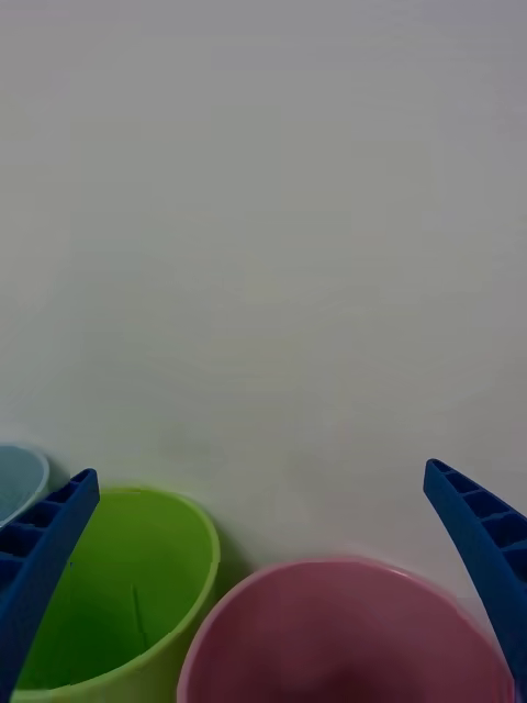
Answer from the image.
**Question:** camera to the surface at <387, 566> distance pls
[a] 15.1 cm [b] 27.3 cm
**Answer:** b

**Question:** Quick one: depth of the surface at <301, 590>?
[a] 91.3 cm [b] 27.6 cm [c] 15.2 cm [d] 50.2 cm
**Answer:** b

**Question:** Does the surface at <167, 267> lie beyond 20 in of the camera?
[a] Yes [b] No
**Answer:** b

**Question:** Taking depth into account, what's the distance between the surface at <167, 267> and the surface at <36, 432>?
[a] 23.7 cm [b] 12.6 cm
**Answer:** a

